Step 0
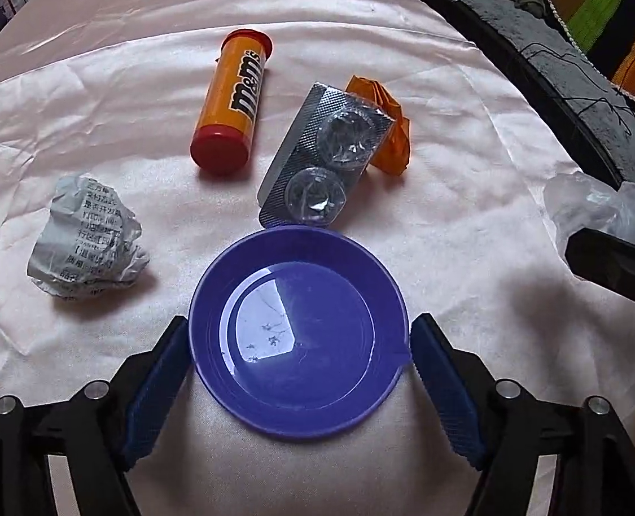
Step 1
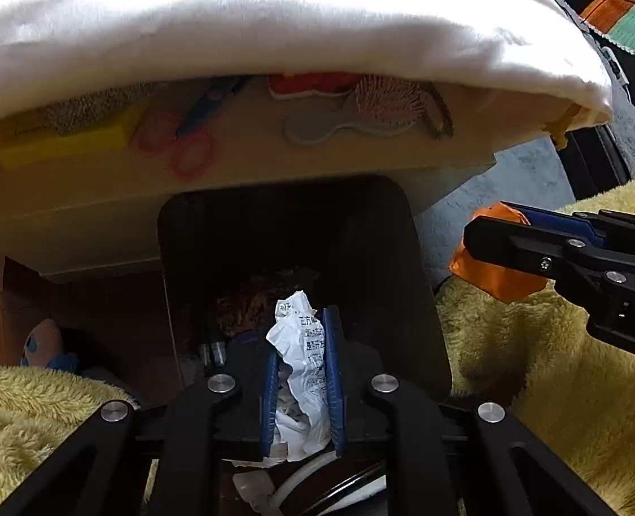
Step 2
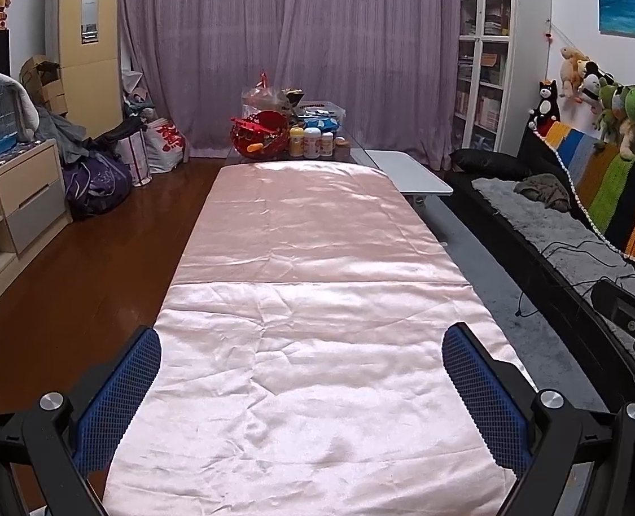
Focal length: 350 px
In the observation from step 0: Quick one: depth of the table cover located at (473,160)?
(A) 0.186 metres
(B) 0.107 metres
(A) 0.186 metres
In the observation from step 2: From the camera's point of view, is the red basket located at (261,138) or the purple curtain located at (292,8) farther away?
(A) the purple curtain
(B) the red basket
(A) the purple curtain
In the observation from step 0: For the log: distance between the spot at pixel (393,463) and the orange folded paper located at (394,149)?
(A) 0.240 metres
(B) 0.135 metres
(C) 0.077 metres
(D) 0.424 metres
(B) 0.135 metres
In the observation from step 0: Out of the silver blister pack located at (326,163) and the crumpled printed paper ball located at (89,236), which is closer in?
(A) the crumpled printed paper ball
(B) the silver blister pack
(A) the crumpled printed paper ball
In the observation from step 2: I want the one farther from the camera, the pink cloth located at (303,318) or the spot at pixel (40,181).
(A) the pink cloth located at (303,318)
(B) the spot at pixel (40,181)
(B) the spot at pixel (40,181)
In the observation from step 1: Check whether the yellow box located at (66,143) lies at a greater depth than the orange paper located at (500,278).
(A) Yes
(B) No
(A) Yes
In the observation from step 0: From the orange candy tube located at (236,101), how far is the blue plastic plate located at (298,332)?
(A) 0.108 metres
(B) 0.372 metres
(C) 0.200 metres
(A) 0.108 metres
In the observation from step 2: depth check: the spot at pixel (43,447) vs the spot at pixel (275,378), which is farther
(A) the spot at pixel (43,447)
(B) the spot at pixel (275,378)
(B) the spot at pixel (275,378)
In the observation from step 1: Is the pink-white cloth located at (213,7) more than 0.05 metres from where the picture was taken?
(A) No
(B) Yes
(B) Yes
